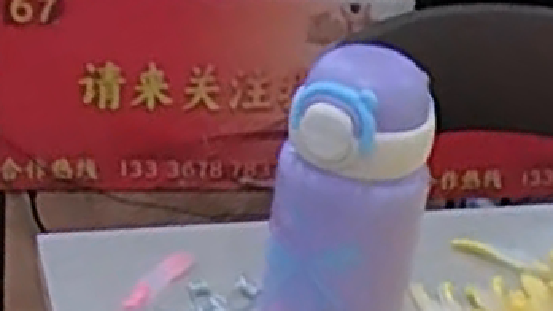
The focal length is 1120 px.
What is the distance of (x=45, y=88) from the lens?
4.886ft

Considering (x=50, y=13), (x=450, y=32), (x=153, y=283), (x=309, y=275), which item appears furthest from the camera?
(x=50, y=13)

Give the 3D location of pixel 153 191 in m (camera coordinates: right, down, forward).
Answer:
(-0.176, 0.051, 1.601)

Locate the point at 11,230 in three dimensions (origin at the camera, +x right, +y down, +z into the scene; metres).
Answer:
(-0.392, 0.112, 1.652)

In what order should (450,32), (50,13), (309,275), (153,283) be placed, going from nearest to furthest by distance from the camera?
(309,275) < (153,283) < (450,32) < (50,13)

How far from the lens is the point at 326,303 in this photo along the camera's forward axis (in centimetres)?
55.8

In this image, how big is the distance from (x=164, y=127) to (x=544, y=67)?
1.846 feet

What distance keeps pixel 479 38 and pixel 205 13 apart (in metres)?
0.429

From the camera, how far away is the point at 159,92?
1.559 metres

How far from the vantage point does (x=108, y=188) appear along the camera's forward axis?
159.0 centimetres

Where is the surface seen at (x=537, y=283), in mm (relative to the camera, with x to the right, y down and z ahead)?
(169, 83, 730)

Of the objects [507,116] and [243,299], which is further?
[507,116]

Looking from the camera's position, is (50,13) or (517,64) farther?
(50,13)

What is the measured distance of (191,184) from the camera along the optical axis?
1.593m

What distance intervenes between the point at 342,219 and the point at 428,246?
0.252 m

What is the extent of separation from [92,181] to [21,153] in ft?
0.358

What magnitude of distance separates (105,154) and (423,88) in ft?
3.427

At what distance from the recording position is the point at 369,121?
0.510 m

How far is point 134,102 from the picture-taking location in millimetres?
1552

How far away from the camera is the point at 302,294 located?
562mm

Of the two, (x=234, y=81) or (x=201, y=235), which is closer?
(x=201, y=235)

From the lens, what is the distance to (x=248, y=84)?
1537mm

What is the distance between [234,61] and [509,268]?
83.4 cm
